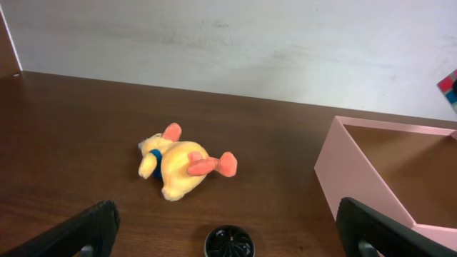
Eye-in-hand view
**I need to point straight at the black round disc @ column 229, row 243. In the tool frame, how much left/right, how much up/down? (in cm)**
The alignment correction needed for the black round disc @ column 229, row 243 in the end effector's frame is 0.3 cm to the right and 13.9 cm down.

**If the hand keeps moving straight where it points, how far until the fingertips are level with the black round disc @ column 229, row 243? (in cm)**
9.2 cm forward.

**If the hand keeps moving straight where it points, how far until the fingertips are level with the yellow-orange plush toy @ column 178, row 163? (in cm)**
17.4 cm forward.

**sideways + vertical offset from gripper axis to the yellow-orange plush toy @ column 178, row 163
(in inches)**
In the gripper frame, pointing the fingers straight at the yellow-orange plush toy @ column 178, row 163 calls for a shift of 2.4 in to the left and 3.8 in down.

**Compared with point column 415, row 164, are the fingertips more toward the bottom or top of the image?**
The fingertips are closer to the bottom edge than point column 415, row 164.

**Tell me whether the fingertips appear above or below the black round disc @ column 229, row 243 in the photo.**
The fingertips appear above the black round disc @ column 229, row 243 in the photo.

